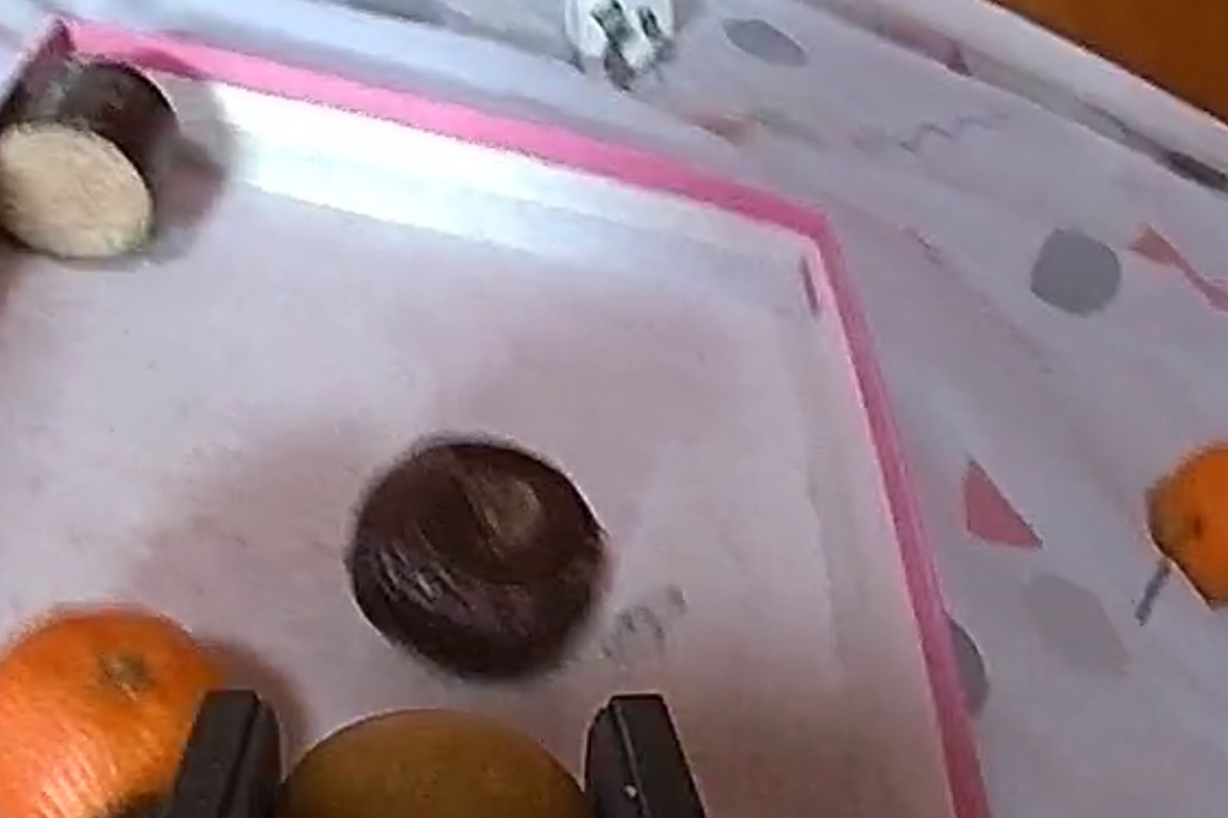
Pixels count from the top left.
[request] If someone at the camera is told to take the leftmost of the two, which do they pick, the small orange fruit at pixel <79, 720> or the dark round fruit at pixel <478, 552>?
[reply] The small orange fruit.
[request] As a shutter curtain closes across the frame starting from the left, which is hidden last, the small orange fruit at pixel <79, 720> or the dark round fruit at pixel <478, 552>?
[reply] The dark round fruit.
